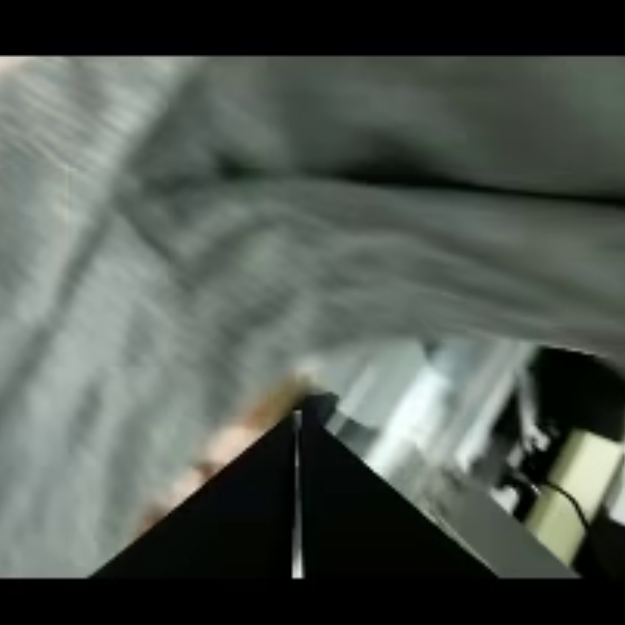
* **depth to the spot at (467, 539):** 0.476 metres.
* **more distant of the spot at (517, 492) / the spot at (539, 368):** The spot at (517, 492).
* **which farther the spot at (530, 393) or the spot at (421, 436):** The spot at (530, 393).
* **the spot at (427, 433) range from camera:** 0.490 metres.
